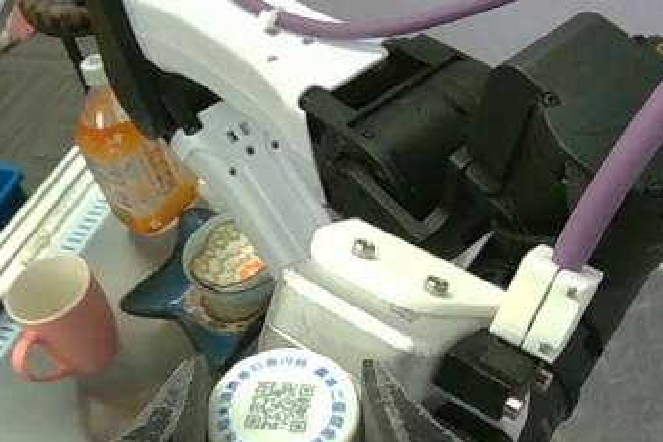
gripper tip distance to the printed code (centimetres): 2.0
